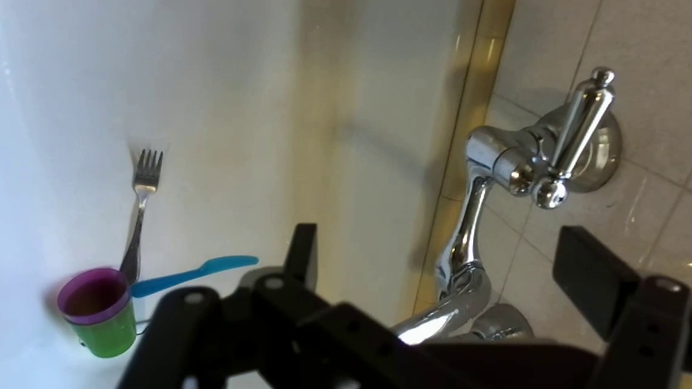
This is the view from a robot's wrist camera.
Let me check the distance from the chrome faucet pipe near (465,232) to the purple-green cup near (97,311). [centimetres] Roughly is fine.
48 cm
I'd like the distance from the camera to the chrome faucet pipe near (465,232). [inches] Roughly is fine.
13 in
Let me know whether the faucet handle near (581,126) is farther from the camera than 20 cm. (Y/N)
Y
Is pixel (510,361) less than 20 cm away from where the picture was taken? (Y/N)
Y
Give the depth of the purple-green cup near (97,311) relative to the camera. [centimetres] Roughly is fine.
57 cm
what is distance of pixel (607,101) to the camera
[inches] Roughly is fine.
9 in
